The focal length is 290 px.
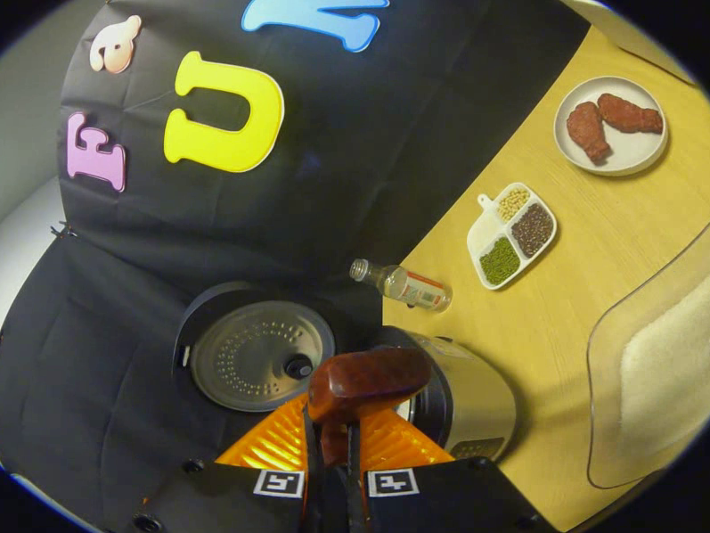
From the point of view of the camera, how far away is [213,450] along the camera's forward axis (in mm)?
784

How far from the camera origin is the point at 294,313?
0.344 m

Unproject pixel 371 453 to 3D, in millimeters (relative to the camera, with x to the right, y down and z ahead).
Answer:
(7, 74, 81)

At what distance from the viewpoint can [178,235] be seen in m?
0.815

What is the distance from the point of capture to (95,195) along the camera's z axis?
68.6cm

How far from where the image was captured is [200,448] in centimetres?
75.8

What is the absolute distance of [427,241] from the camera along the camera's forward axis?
0.709 metres

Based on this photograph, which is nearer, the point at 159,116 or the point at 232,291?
the point at 232,291

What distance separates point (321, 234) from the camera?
774 mm

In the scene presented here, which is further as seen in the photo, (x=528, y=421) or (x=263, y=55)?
(x=263, y=55)

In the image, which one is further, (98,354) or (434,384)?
(98,354)

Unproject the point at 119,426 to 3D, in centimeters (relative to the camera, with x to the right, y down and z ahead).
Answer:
(-84.1, 66.9, 61.0)

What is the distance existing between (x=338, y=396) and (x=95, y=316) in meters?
1.298

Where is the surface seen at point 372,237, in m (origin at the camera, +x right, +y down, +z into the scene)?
(0.048, -0.088, 0.768)

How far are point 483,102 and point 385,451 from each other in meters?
0.644

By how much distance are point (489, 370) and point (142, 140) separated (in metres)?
0.943

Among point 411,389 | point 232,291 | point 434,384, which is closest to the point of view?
point 411,389

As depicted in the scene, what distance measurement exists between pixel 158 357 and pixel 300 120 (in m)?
1.087

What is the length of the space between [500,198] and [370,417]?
1.563ft

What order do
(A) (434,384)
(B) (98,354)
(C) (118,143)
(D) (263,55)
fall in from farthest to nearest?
(B) (98,354) → (C) (118,143) → (D) (263,55) → (A) (434,384)

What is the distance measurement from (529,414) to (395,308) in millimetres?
481

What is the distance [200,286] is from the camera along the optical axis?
3.112 feet

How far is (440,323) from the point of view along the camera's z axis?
509 millimetres
